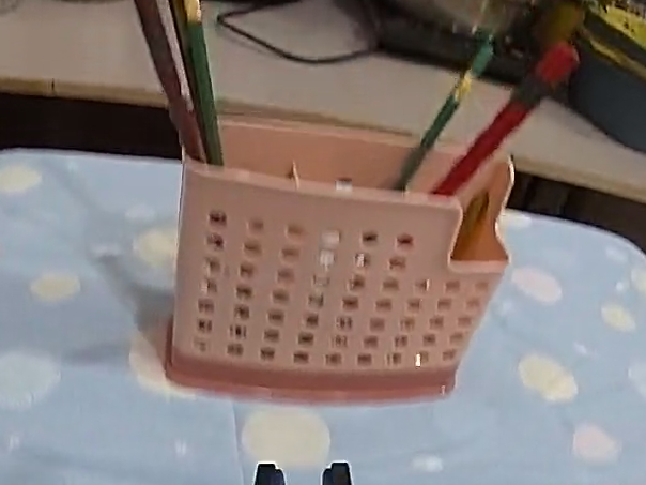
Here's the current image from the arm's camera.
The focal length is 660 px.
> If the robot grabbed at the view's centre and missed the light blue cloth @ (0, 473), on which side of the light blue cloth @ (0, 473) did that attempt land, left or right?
Right
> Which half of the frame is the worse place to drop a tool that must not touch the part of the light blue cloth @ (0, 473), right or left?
Left
